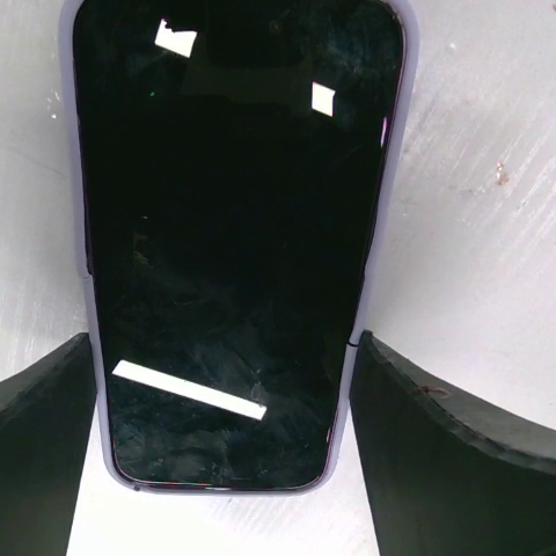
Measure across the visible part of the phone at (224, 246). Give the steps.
Physical size ≈ 7.2 cm
Edge pixels: (81, 246), (371, 246)
Apparent size = 371 - 81 = 290 px
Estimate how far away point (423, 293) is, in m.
0.14
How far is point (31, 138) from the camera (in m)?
0.13
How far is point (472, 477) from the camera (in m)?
0.07
